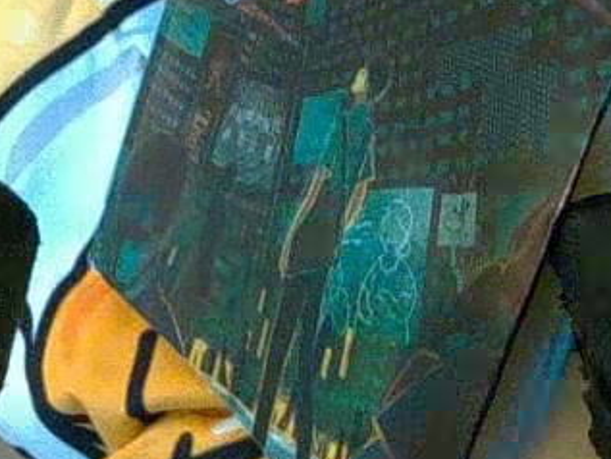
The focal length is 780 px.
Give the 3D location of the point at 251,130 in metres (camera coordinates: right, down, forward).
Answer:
(-0.011, -0.020, 0.158)

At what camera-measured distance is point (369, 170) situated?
12.7 centimetres

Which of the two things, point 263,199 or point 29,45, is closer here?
point 263,199

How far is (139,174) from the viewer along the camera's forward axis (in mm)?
190

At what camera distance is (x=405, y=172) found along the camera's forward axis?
120mm

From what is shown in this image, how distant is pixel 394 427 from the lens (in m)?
0.114

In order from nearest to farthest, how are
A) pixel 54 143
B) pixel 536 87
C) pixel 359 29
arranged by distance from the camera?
pixel 536 87 < pixel 359 29 < pixel 54 143

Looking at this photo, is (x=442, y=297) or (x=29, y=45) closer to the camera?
(x=442, y=297)

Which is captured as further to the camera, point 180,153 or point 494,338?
point 180,153

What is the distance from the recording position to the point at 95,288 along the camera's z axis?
21.3cm

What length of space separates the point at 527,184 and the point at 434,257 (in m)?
0.018

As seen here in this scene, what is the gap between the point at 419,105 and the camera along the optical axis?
4.70 inches

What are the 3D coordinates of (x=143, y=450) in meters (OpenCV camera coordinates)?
(-0.039, 0.052, 0.190)

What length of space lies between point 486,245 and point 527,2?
3.3 centimetres

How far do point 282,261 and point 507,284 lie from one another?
0.050 meters

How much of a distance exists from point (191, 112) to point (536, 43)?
94 mm

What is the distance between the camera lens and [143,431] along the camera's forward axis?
0.636 ft

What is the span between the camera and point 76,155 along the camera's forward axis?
0.719ft

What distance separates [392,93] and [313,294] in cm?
3.6

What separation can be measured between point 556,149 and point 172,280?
0.099m

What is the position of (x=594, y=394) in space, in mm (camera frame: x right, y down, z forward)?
(33, 19, 94)

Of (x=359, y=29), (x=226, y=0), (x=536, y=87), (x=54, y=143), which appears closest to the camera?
(x=536, y=87)

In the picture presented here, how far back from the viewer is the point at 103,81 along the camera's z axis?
21.3cm
